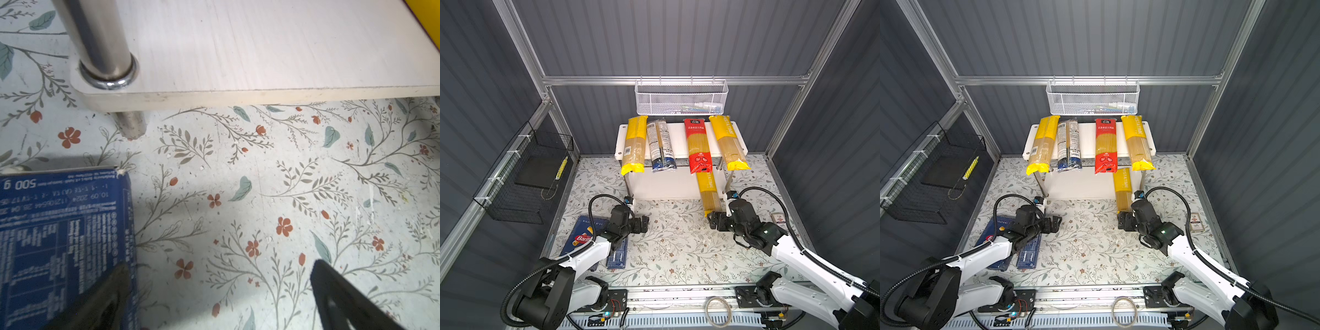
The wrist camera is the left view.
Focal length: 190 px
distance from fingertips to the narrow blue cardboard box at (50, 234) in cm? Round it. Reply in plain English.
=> That's about 9cm.
